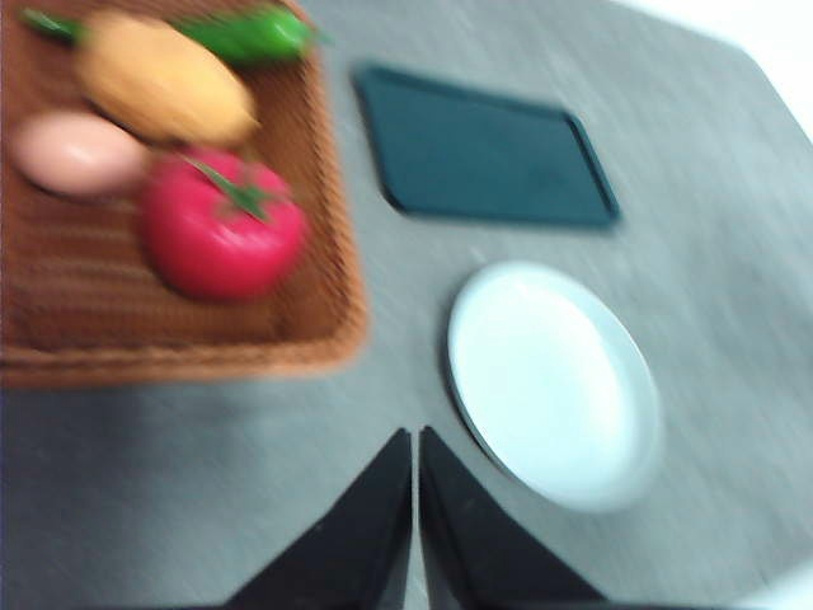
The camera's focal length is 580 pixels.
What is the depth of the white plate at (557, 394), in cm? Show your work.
True size ≈ 20.0 cm
Opposite edges: (477, 273), (630, 503)
Size in the image = √((630 - 477)² + (503 - 273)²) = 276 px
Distance = focal length × true size / size in the image = 580 × 20.0 / 276 = 42.0 cm
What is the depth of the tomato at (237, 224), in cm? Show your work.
True size ≈ 8.2 cm
Opposite edges: (141, 224), (306, 224)
Size in the image = 306 - 141 = 165 px
Distance = focal length × true size / size in the image = 580 × 8.2 / 165 = 28.8 cm
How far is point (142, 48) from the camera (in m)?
0.32
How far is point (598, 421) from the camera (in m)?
0.44
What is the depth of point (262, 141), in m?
0.40
